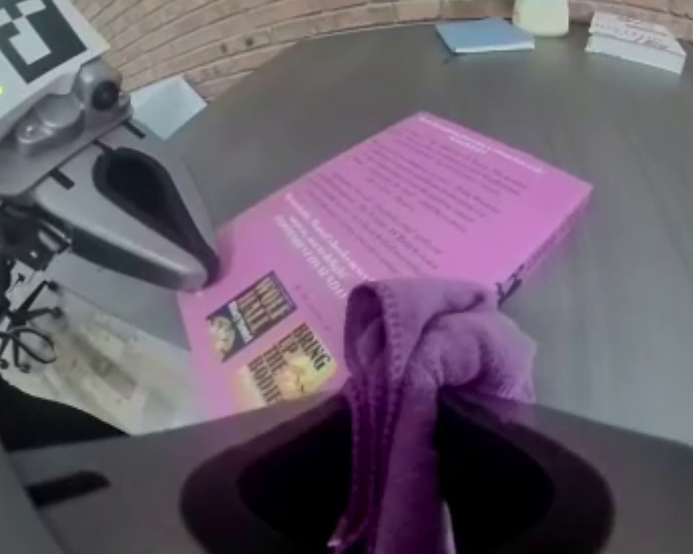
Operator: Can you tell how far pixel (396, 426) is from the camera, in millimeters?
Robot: 88 mm
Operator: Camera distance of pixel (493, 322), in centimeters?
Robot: 10.5 cm
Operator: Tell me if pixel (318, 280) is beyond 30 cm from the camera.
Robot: nope
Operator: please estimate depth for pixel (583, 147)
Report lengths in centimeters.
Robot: 20.3 cm
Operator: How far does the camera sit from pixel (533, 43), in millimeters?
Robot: 349 mm
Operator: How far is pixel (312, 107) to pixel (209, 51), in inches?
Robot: 30.8 in
